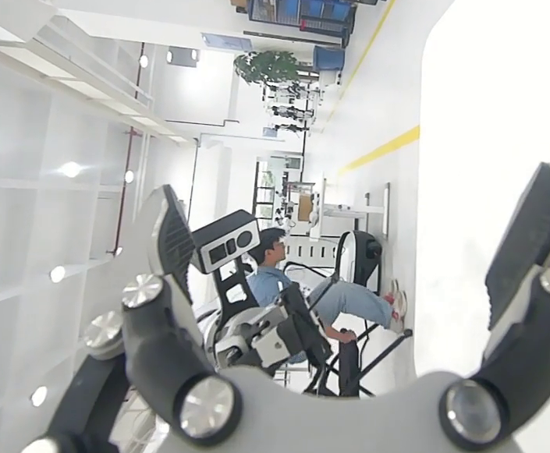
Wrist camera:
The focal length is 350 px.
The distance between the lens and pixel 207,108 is seven hundred twenty-one centimetres.
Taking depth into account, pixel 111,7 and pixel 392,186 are four hundred fifty-one centimetres apart.
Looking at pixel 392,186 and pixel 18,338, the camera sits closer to pixel 392,186.
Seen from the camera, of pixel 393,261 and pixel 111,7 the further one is pixel 111,7.
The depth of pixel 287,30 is four hundred seventy-one centimetres.
